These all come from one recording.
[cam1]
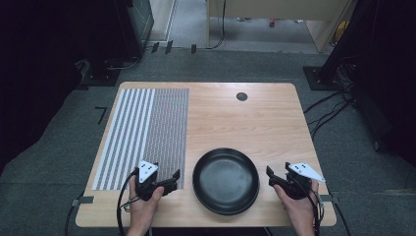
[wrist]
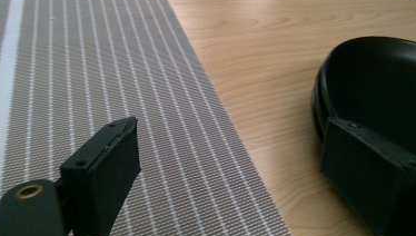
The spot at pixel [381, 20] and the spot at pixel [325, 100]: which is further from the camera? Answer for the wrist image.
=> The spot at pixel [381, 20].
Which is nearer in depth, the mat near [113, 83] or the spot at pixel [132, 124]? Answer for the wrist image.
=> The spot at pixel [132, 124].
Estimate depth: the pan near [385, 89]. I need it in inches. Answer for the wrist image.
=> 9 in.
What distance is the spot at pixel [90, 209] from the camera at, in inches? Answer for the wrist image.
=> 3 in.
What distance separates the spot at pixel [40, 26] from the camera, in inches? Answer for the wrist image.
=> 9 in.
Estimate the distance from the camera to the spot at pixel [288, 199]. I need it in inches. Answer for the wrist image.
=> 6 in.
